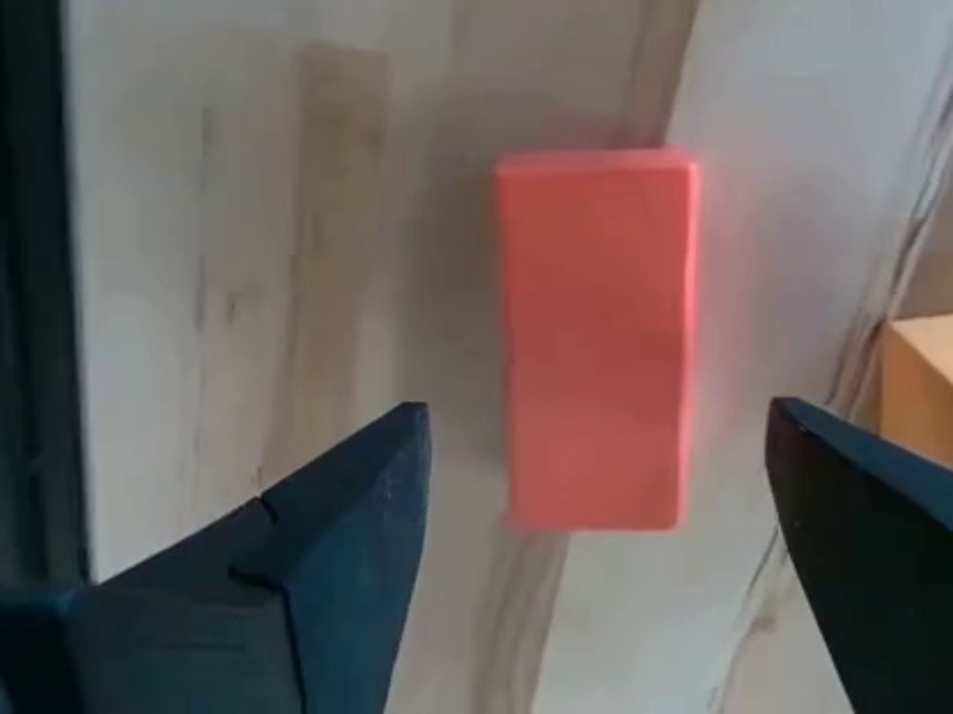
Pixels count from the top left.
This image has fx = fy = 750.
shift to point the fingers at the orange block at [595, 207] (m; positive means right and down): (0.00, -0.03)
